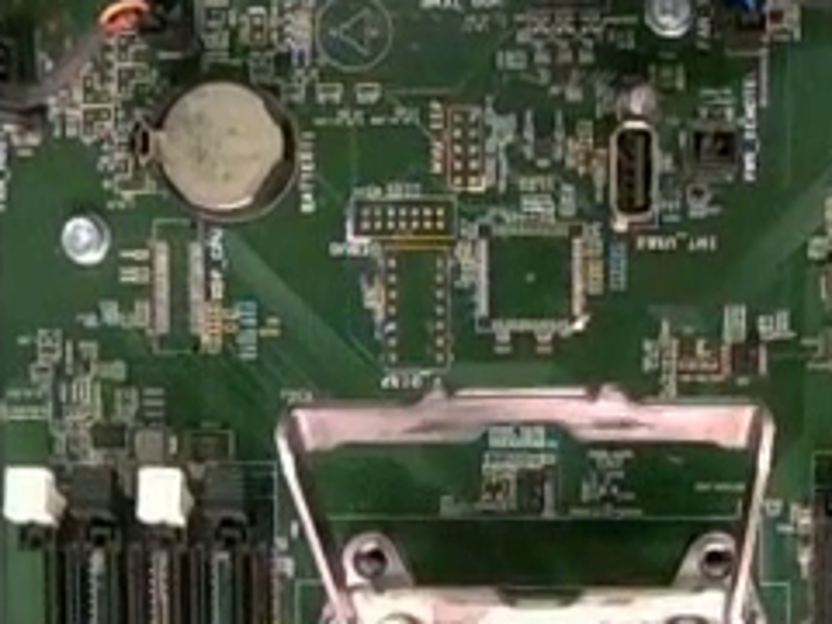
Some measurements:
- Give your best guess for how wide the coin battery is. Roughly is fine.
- The coin battery: about 24 mm.
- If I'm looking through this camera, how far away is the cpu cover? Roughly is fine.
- It's roughly 221 mm from the lens.
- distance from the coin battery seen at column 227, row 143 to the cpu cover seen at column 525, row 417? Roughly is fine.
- Roughly 64 mm.
